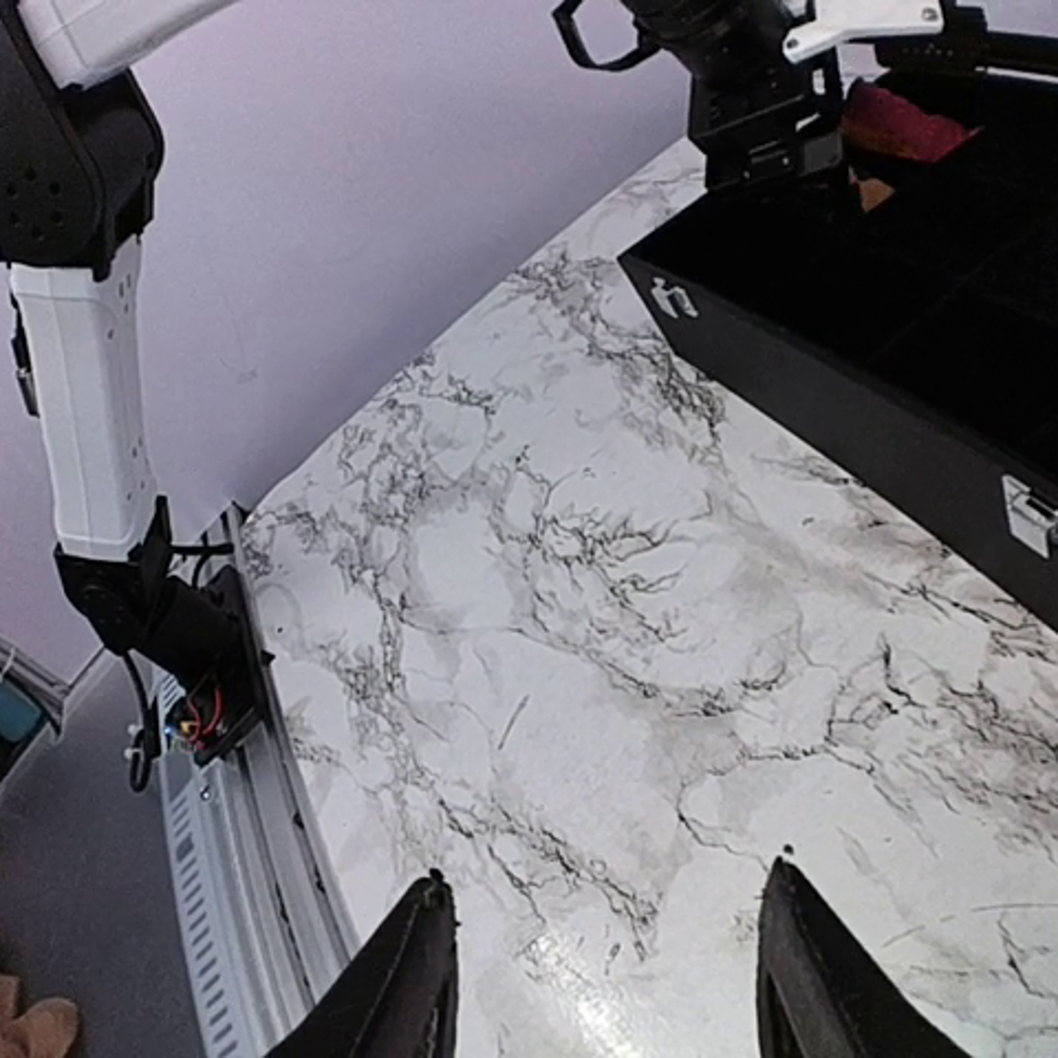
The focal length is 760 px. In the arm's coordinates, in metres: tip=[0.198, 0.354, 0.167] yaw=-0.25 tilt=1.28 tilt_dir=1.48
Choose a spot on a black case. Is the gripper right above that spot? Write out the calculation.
Black case: at (1054, 351)
Going straight down, the gripper lands at: (843, 1012)
Gap right in the image ~ 0.142 m
Gap up in the image ~ 0.190 m
Image right, in the arm's axes = (cos(yaw), sin(yaw)) = (cos(-0.25), sin(-0.25)) = (0.969, -0.247)
Image up, in the arm's axes = (-sin(yaw), cos(yaw)) = (0.247, 0.969)
Move = gap right * image right + gap up * image up = 0.142 * (0.969, -0.247) + 0.190 * (0.247, 0.969) = (0.185, 0.149) m
Target = tip + move = (0.198, 0.354) + (0.185, 0.149) = (0.383, 0.503) m
Distance to move = sqrt(0.185**2 + 0.149**2) = 0.238 m
Lined up (within 0.02 m)? 0.238 >= 0.02, so no
